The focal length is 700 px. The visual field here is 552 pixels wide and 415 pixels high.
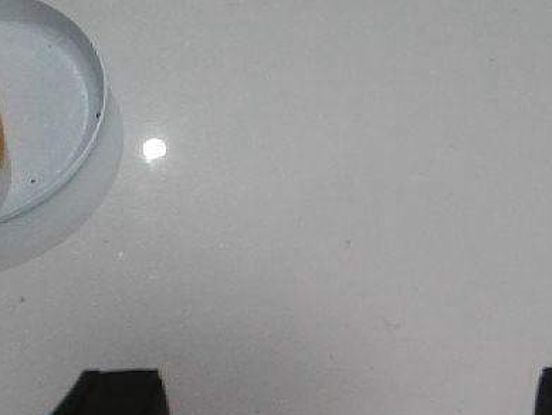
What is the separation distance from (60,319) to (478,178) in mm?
283

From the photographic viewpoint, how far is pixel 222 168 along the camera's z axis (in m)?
0.474

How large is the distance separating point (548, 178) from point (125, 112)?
0.294m

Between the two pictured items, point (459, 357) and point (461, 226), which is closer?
point (459, 357)

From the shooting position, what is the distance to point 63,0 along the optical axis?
540mm

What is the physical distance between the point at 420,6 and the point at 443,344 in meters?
0.266

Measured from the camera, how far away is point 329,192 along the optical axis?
0.465 meters

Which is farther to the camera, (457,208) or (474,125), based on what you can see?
(474,125)

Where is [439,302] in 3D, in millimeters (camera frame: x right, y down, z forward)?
(102, 59, 430)

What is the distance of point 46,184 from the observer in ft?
1.544

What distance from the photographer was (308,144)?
48.2cm

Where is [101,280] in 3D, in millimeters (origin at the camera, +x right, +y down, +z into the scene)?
(-107, 45, 440)

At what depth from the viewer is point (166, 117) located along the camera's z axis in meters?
0.493

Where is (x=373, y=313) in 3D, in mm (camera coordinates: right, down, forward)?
(61, 65, 427)

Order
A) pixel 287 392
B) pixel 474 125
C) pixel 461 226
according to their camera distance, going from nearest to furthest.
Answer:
pixel 287 392, pixel 461 226, pixel 474 125

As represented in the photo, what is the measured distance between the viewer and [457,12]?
1.755 feet

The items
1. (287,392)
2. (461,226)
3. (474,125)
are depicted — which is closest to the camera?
(287,392)

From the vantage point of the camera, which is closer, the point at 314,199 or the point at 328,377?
the point at 328,377

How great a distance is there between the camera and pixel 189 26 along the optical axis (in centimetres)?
52.9

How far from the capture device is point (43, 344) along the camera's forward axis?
42.2 centimetres

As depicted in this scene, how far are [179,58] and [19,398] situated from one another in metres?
0.252

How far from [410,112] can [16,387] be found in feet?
1.009

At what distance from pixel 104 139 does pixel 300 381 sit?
0.691 feet
